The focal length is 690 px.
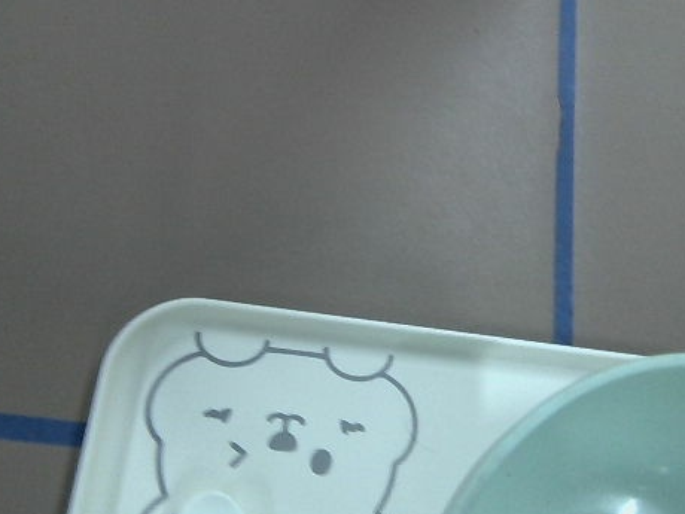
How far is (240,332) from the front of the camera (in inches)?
11.47

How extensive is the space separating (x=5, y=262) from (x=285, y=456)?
0.456 feet

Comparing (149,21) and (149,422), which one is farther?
(149,21)

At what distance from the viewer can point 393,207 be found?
0.33 m

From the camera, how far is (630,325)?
13.01 inches

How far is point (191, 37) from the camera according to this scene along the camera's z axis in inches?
13.03

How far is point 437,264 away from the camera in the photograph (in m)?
0.32

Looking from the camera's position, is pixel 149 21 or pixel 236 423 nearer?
pixel 236 423

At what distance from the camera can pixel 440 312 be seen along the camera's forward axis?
31.5cm

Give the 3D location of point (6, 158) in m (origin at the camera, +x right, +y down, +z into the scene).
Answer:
(-0.142, -0.042, 0.299)

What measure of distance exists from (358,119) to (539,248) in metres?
0.11

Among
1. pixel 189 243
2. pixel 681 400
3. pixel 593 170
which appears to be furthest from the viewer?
pixel 593 170

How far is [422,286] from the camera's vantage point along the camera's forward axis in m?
0.32

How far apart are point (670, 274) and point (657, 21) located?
5.84 inches

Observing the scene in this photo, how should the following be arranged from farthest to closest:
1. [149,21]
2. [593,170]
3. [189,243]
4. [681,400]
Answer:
[593,170], [149,21], [189,243], [681,400]

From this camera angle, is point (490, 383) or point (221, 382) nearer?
point (221, 382)

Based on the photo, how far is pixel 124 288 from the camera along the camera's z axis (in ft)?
0.96

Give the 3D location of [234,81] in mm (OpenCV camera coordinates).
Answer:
(-50, -82, 329)

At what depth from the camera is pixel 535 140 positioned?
35.0 centimetres

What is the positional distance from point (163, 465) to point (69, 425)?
0.04m

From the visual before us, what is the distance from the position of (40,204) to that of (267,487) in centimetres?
15.1

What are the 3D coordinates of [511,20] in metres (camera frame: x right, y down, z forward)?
(0.090, -0.126, 0.369)

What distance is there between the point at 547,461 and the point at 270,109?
20.9 cm
